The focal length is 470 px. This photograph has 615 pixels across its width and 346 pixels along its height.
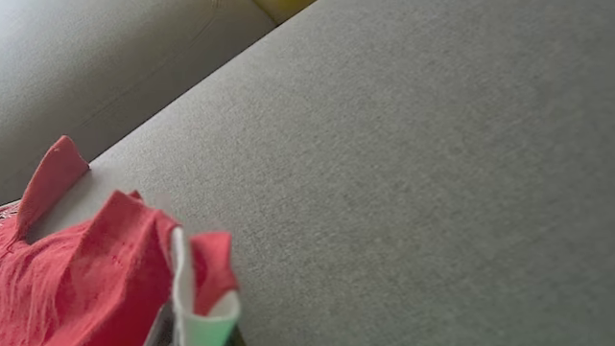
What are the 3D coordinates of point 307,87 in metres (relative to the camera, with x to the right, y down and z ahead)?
(-0.001, -0.042, 0.250)

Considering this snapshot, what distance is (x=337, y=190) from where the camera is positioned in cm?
19.5

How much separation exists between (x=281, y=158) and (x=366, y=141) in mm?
36

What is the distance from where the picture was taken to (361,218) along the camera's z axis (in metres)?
0.18

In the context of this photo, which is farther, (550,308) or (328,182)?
(328,182)

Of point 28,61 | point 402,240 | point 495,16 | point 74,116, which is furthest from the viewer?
point 28,61

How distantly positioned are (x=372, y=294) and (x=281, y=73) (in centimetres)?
14.9

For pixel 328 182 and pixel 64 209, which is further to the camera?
pixel 64 209

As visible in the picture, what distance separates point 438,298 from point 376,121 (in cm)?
8.6

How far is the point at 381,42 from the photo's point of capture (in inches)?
9.98

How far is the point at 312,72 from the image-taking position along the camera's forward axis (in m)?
0.26

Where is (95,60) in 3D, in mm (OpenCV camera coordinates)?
(-200, -111, 439)

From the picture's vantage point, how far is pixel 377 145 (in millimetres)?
205

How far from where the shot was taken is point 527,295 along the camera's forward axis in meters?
0.15

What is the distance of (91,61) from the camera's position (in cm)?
43.9

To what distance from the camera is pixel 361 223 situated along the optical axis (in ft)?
0.59

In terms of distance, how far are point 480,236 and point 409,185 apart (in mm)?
32

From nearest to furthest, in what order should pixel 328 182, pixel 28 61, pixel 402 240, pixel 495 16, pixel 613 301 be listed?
1. pixel 613 301
2. pixel 402 240
3. pixel 328 182
4. pixel 495 16
5. pixel 28 61

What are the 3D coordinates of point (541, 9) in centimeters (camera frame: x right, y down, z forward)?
(9.2, -6.6, 22.8)

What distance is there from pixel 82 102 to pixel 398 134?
0.33 m

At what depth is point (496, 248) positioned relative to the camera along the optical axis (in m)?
0.16

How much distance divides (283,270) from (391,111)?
8.4cm
